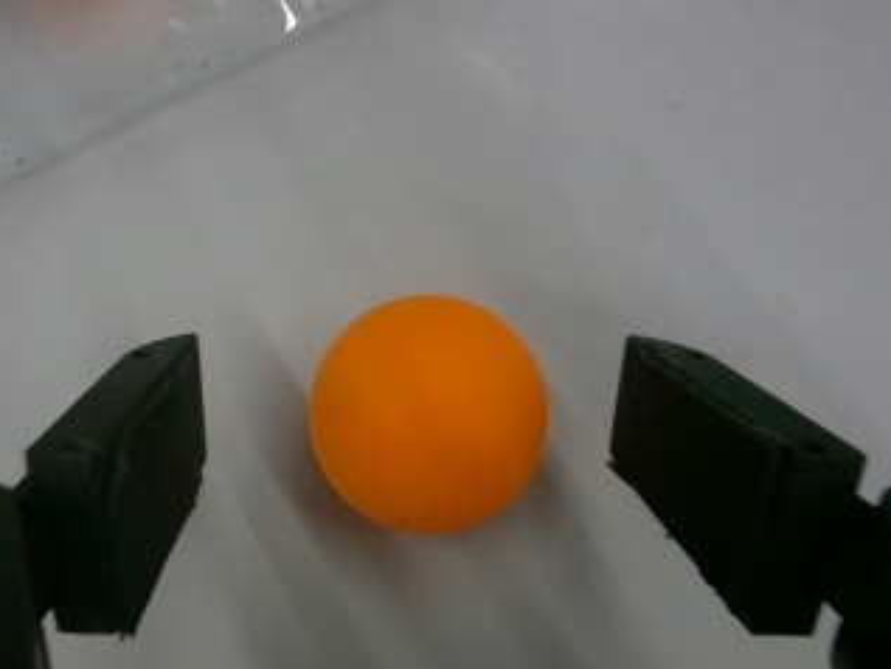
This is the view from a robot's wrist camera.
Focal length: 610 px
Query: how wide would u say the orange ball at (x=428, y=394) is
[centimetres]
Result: 3.7 cm
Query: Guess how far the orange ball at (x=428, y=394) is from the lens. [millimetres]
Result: 88 mm
